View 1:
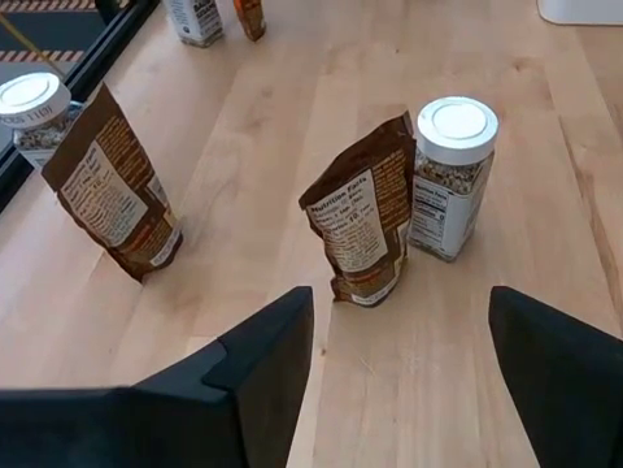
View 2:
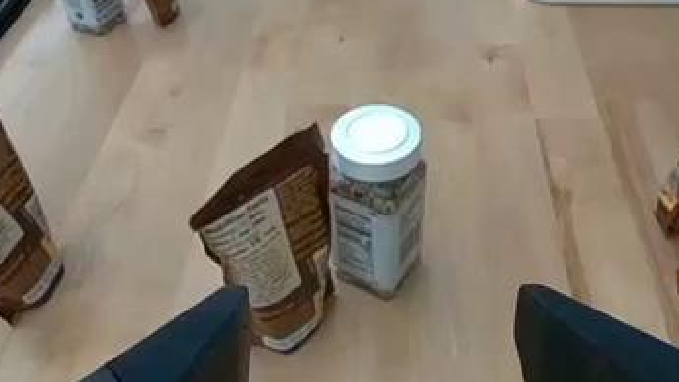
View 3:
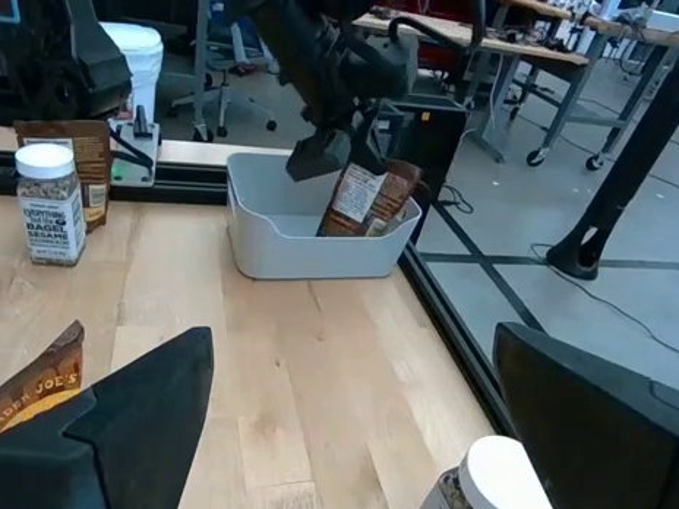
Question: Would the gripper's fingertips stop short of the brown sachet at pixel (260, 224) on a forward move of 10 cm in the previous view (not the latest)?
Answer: yes

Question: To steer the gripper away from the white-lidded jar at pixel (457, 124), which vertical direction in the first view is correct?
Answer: down

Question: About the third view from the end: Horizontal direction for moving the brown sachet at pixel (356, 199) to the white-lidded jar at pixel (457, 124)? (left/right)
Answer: right

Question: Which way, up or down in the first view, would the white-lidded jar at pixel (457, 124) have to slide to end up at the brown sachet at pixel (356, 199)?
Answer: down

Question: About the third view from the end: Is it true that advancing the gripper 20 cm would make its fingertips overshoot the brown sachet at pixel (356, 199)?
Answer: yes

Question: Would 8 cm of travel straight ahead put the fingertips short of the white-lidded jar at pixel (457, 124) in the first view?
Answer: yes

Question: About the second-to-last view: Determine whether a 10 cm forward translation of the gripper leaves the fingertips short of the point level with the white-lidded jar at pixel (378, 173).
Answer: yes

